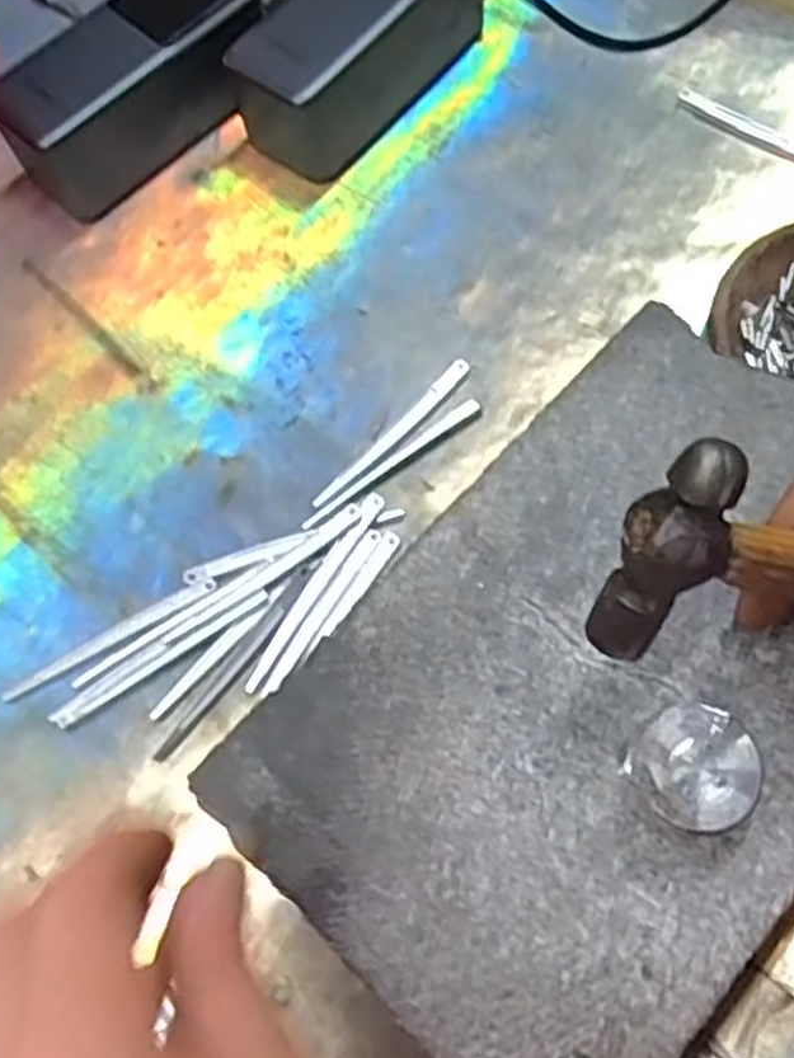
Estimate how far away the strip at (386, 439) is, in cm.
38.2
